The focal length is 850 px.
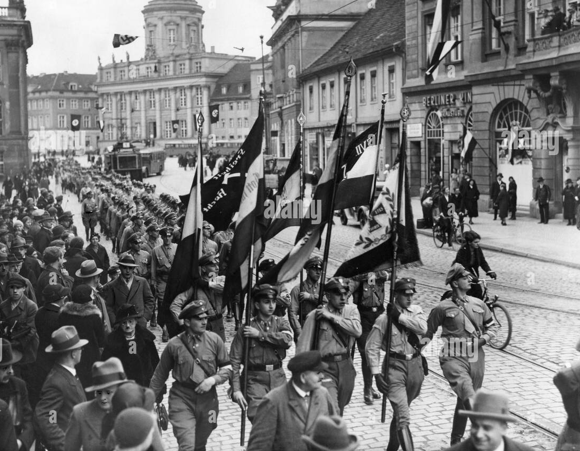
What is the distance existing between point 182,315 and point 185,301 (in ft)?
7.85

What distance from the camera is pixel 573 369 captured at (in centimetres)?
603

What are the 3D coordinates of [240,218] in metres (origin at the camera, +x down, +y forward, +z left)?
(-0.08, 8.85, 0.51)

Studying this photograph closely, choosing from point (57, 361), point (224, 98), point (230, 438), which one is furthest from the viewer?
point (224, 98)

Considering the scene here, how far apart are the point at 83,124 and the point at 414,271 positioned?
187 feet

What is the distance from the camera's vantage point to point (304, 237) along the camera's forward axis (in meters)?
8.82

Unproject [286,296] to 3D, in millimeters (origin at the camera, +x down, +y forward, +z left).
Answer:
(772, 9227, 43)

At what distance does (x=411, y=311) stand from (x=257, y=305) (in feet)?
4.69

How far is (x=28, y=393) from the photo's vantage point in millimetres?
7609

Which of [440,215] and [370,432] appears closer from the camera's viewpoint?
[370,432]

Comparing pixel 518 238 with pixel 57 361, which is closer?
pixel 57 361

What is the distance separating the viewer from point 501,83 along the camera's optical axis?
2817 centimetres

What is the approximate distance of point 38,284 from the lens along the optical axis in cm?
1071

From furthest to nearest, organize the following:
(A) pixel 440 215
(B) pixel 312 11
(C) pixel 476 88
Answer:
1. (B) pixel 312 11
2. (C) pixel 476 88
3. (A) pixel 440 215

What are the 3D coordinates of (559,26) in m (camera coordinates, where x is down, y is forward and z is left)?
(-5.83, 25.04, -7.90)

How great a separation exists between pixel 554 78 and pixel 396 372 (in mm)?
19951

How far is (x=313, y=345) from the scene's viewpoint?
304 inches

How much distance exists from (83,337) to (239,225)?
1904 mm

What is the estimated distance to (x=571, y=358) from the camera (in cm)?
1062

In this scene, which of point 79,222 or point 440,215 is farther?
point 79,222

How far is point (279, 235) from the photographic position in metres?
26.9

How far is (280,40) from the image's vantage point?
131ft

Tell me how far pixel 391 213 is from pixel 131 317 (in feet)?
9.25
